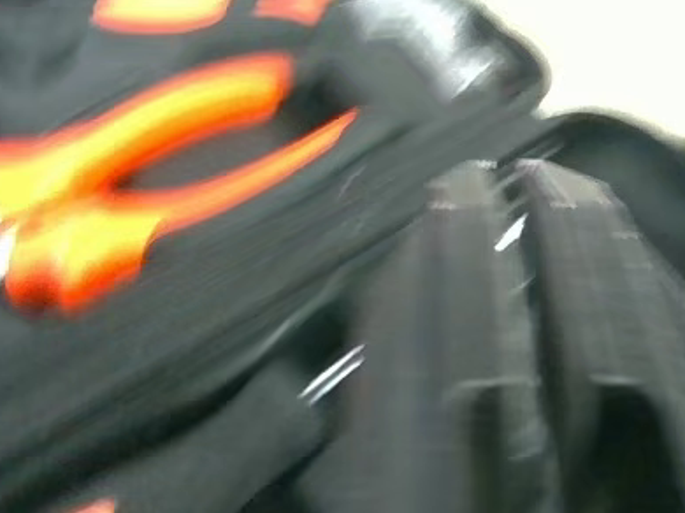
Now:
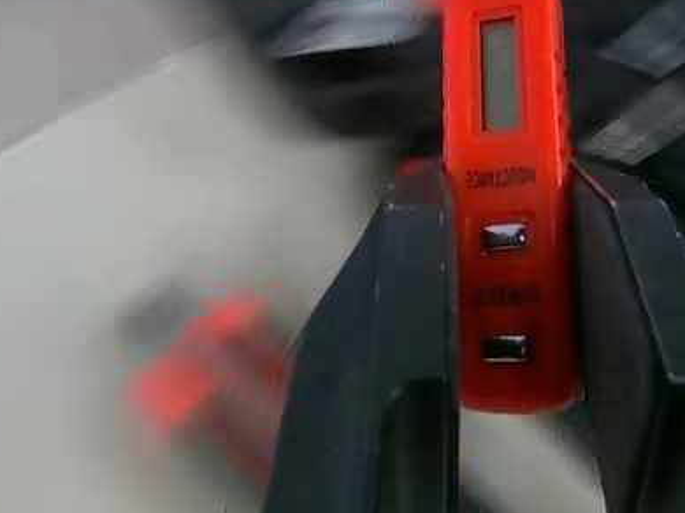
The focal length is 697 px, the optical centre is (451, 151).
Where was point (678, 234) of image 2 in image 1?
on the gripper
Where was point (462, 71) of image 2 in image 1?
moved
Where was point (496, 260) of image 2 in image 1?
moved
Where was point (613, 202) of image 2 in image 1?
on the gripper
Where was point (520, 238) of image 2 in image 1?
moved
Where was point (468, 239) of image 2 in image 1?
moved
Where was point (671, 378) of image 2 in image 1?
on the gripper
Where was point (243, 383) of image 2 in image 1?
out of view
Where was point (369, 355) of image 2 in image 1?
on the gripper
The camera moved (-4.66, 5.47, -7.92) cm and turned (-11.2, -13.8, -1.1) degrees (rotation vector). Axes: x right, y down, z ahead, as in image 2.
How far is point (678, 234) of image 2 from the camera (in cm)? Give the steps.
Same point in image 1: it moves with the camera, so can't triangulate
Estimated depth ~ 7.3 cm
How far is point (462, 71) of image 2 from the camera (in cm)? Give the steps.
Same point in image 1: it moved, so can't triangulate
Estimated depth ~ 9.6 cm
